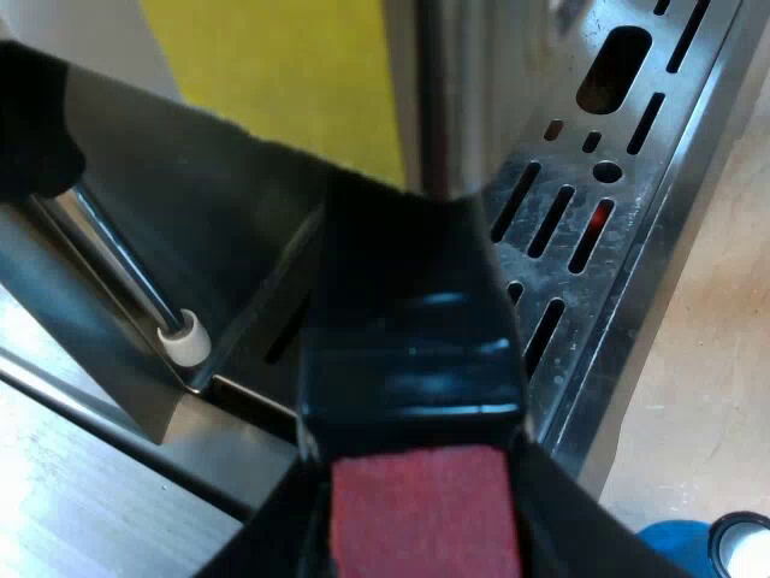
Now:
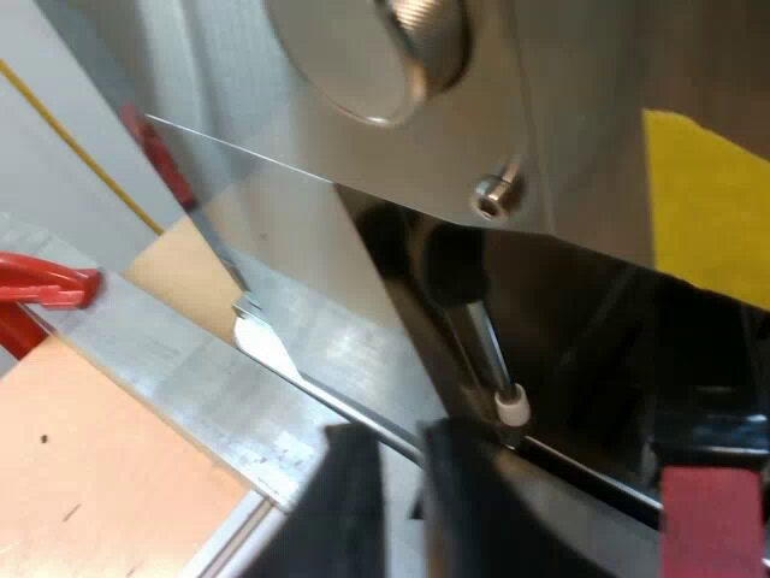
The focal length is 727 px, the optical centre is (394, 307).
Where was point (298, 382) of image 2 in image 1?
out of view
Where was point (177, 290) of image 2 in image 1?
out of view
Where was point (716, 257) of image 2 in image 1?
[265, 96]
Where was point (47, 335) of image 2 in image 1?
out of view
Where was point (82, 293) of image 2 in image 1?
out of view
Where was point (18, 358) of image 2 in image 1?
out of view
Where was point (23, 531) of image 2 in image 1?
out of view
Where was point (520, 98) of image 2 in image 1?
out of view
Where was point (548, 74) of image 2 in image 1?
out of view
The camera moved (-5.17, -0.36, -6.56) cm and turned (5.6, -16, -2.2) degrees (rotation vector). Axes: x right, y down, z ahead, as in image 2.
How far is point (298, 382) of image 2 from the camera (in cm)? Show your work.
Match in image 1: out of view, so can't triangulate
Depth by eye ≈ 38.1 cm
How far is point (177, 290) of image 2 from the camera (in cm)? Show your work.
Match in image 1: out of view, so can't triangulate
Depth by eye ≈ 49.3 cm
